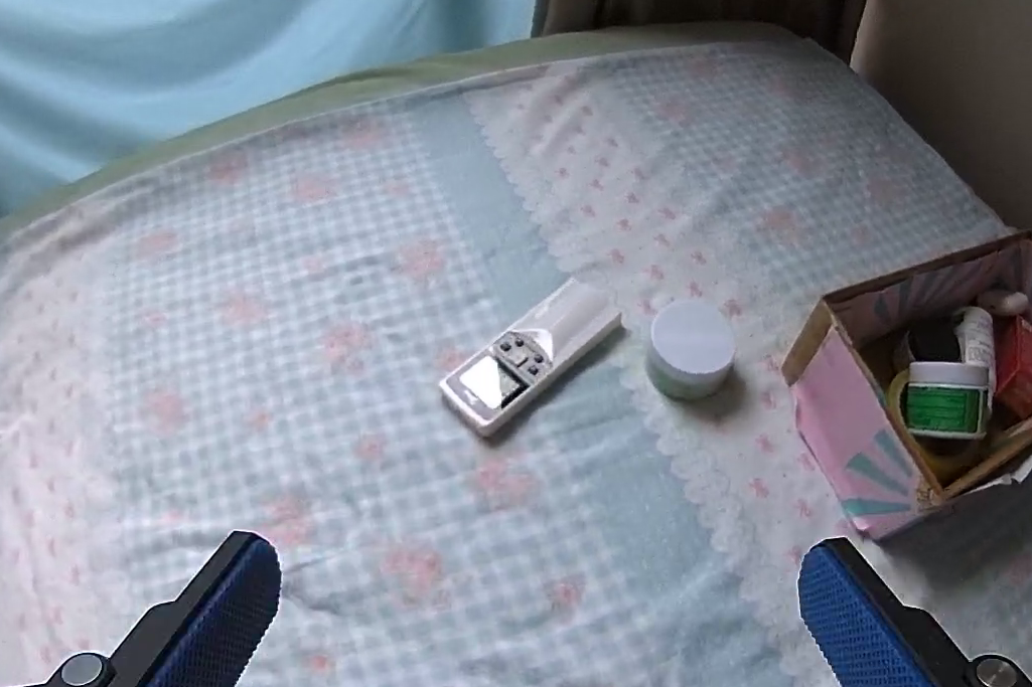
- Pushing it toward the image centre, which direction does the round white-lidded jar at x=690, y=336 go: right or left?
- left
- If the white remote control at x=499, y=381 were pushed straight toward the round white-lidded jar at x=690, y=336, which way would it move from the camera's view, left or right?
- right
